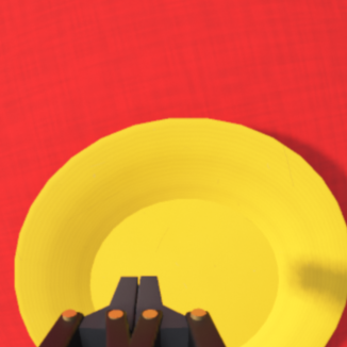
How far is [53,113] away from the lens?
0.578 ft

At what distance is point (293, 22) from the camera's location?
0.172m

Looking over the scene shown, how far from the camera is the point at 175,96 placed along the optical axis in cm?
17.7

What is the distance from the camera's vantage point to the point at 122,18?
0.555 feet

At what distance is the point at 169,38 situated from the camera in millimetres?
172

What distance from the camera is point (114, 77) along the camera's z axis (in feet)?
0.572

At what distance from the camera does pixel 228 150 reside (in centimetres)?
16.8

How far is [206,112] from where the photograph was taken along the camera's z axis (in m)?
0.179

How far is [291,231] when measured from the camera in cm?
18.1
